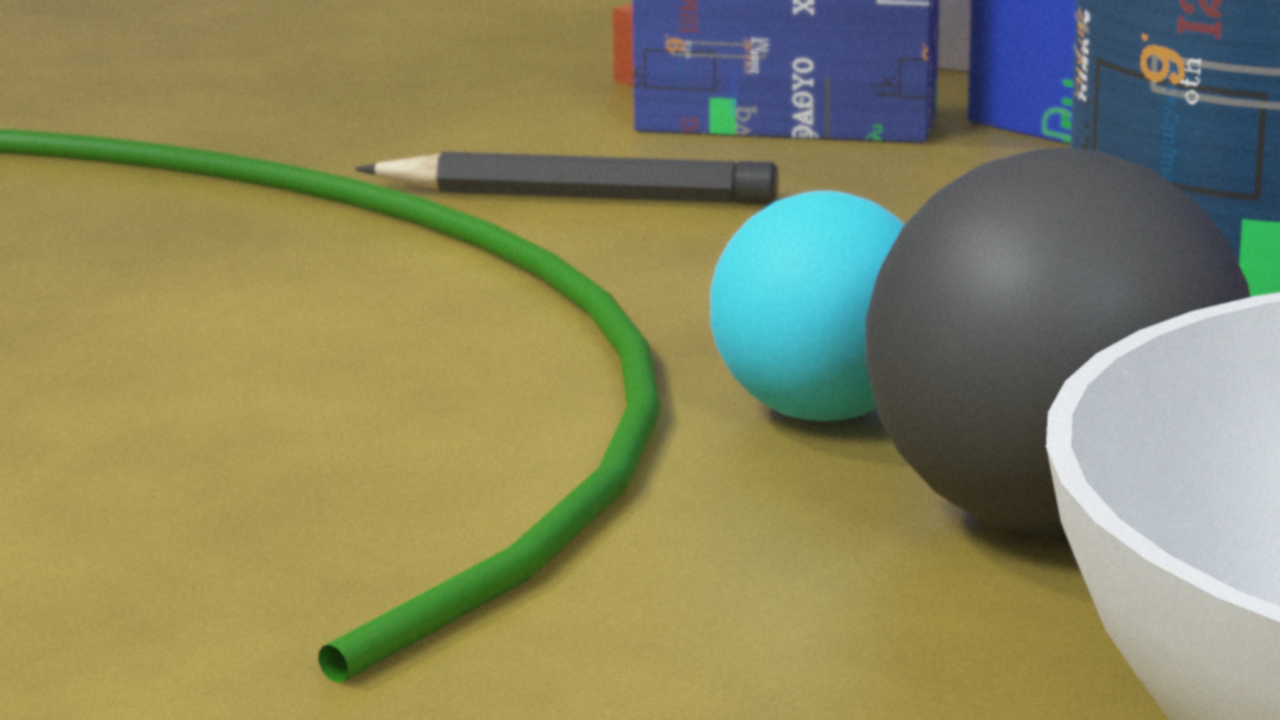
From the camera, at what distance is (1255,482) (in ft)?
1.280

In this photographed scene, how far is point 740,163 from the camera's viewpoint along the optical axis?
0.601m

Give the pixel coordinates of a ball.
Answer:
(802,303)

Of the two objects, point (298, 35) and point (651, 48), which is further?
point (298, 35)

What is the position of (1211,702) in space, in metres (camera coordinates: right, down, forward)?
(0.065, 0.039, 0.314)

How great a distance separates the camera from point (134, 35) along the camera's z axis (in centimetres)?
75.8

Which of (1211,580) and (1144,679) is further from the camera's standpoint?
(1144,679)

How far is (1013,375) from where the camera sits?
0.404m

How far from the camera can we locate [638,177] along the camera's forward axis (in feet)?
1.977

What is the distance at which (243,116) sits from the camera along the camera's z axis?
67.8 cm

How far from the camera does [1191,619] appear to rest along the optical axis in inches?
12.14

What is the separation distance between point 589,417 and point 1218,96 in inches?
4.86

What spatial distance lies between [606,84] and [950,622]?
31.8 centimetres

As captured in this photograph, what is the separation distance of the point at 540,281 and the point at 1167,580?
0.862 feet

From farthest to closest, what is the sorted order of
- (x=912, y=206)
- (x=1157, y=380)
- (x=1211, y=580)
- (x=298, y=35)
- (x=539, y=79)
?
1. (x=298, y=35)
2. (x=539, y=79)
3. (x=912, y=206)
4. (x=1157, y=380)
5. (x=1211, y=580)

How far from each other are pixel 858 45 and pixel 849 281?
19.0 cm

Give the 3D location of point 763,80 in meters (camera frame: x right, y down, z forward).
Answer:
(0.029, -0.066, 0.648)

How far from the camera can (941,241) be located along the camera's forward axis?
1.361 feet
